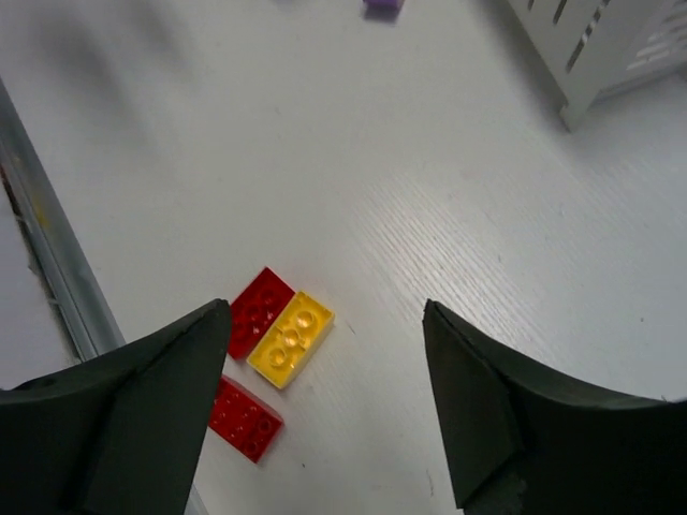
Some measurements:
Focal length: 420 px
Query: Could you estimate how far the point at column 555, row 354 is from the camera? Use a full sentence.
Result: The point at column 555, row 354 lies at roughly 28.7 cm from the camera.
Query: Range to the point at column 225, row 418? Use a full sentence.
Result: Relative to the camera, the point at column 225, row 418 sits at a depth of 28.9 cm.
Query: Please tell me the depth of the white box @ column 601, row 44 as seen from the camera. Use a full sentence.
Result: Seen from the camera, the white box @ column 601, row 44 lies at a depth of 26.0 cm.
